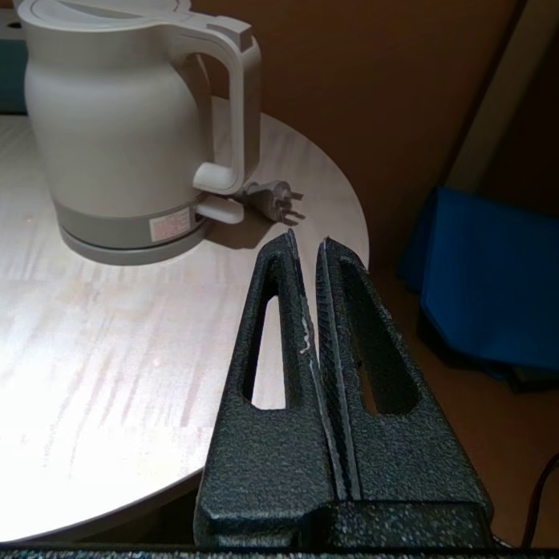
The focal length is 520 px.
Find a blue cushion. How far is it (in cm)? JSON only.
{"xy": [519, 277], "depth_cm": 71.4}
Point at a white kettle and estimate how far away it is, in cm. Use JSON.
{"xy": [131, 118], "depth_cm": 34.2}
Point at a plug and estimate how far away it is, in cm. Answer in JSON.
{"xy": [270, 200], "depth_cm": 44.8}
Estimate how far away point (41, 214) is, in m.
0.487
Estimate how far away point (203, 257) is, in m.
0.436
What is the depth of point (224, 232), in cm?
45.7
